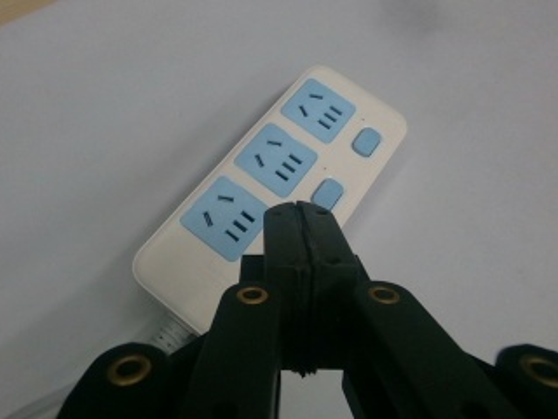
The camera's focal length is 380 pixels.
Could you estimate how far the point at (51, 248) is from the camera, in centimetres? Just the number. 19.4
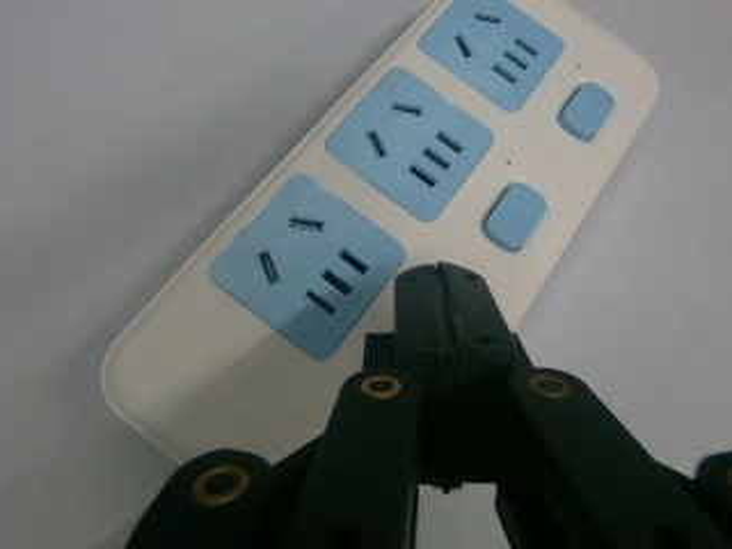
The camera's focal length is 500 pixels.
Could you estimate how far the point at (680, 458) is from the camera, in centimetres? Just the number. 14.3
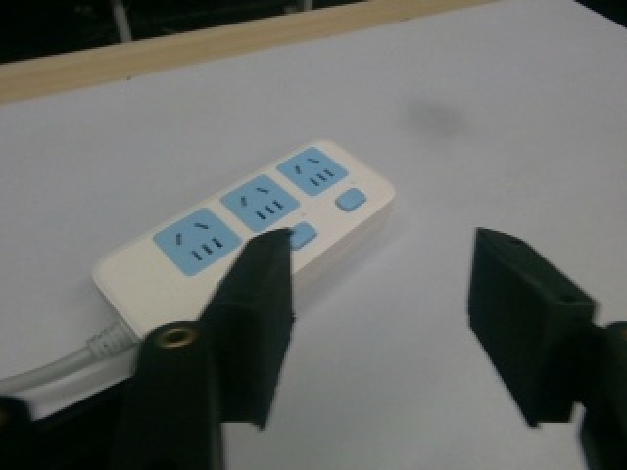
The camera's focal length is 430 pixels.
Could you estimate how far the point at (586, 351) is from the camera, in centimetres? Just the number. 6.8
